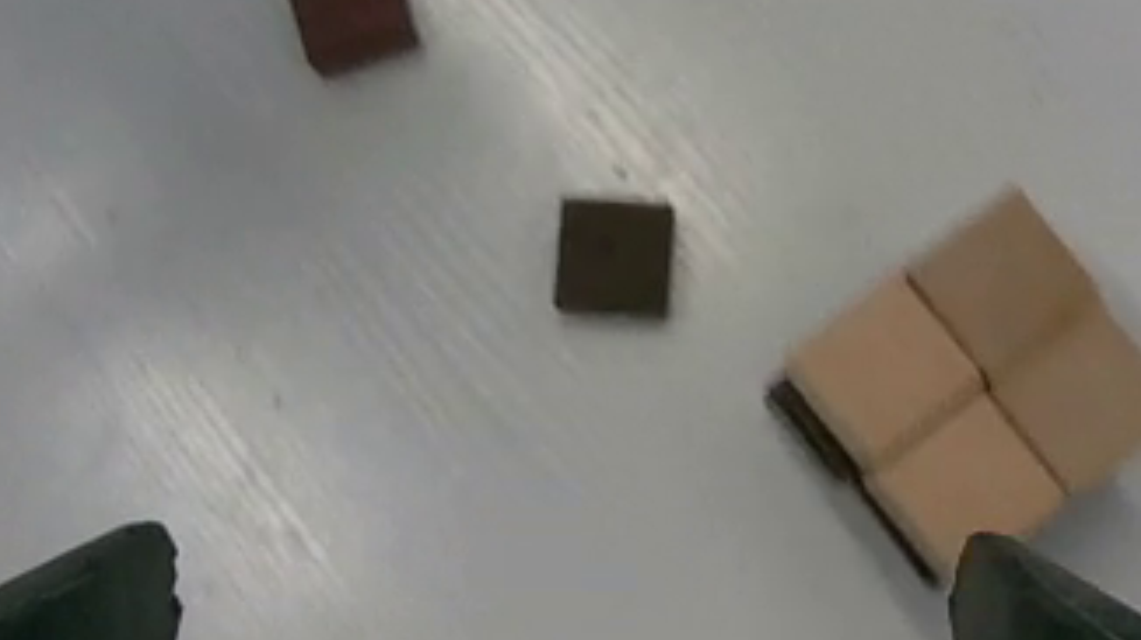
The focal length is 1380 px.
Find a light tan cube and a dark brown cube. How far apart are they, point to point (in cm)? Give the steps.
Light tan cube: at (1090, 403), depth: about 28.7 cm
Dark brown cube: at (351, 1), depth: about 36.8 cm
Offset across the image: about 20.0 cm
Depth offset = 36.8 - 28.7 = 8.1 cm
Straight-line distance = sqrt(offset across the image^2 + depth offset^2) = sqrt(20.0^2 + 8.1^2) = 21.6 cm
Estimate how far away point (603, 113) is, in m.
0.375
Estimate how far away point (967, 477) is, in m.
0.288
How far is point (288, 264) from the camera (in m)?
0.378
